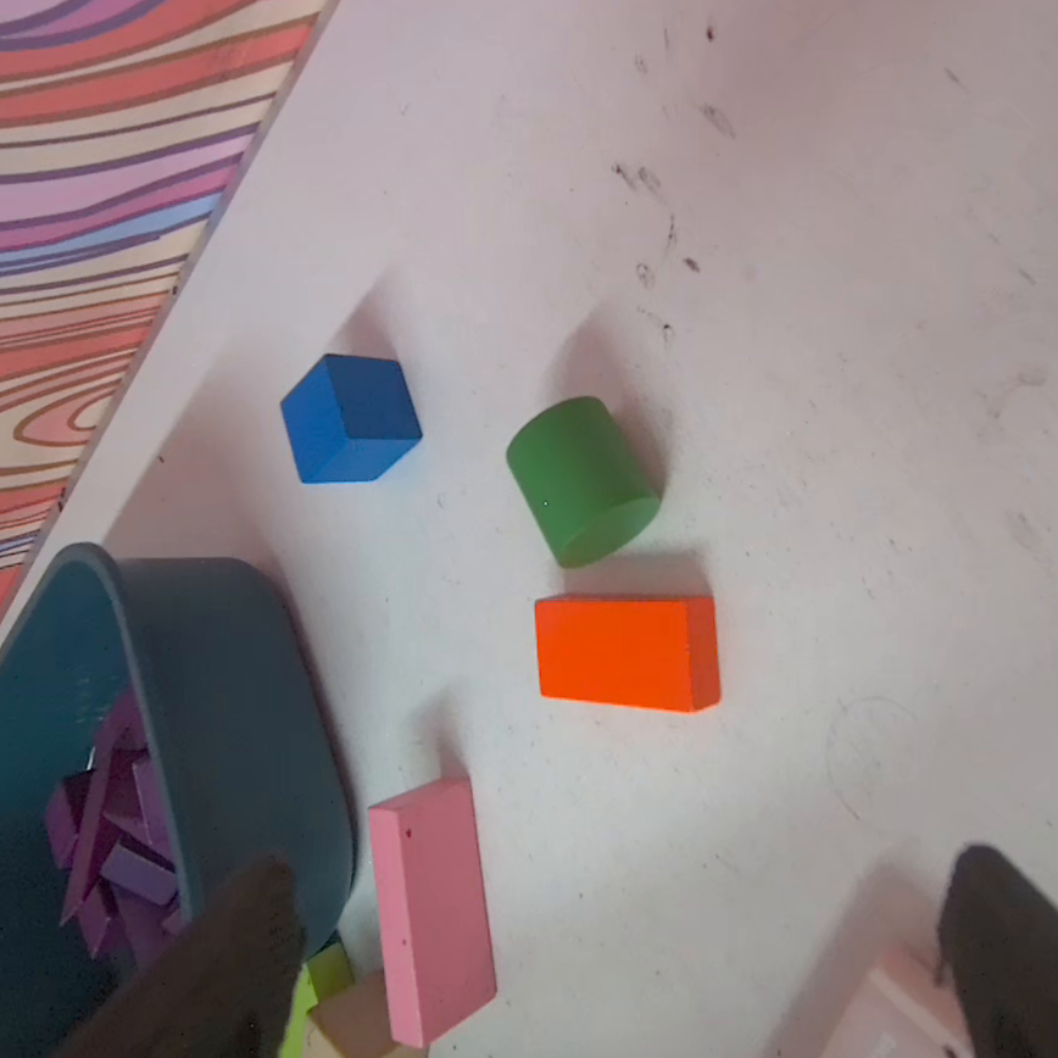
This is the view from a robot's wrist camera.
gripper opening for the pink bar located at (419, 829) = 3.1 cm.
